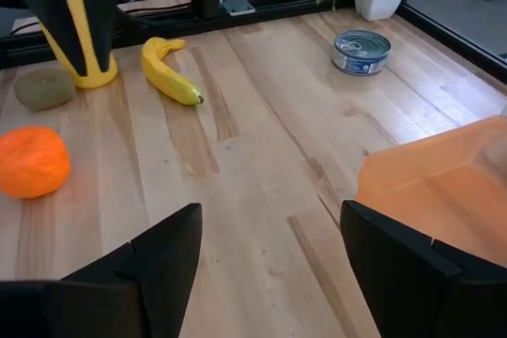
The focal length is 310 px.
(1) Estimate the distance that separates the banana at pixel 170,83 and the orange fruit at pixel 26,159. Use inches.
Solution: 7.8
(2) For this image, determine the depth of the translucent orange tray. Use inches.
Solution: 13.1
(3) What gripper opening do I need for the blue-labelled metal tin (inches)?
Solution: 3.0
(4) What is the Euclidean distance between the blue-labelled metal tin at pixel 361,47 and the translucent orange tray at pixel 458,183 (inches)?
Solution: 9.8
